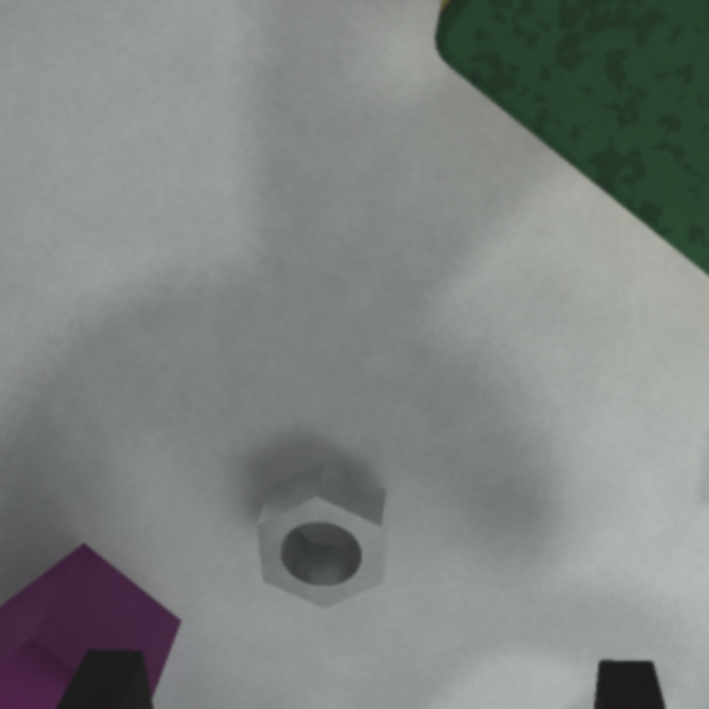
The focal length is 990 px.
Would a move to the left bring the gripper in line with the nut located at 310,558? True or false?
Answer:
true
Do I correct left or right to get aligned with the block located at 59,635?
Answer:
left
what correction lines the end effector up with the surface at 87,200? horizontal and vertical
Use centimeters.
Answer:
3.3 cm left, then 5.6 cm up
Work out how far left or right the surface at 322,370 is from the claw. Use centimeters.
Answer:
0.7 cm left
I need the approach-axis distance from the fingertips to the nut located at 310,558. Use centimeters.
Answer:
~1.8 cm
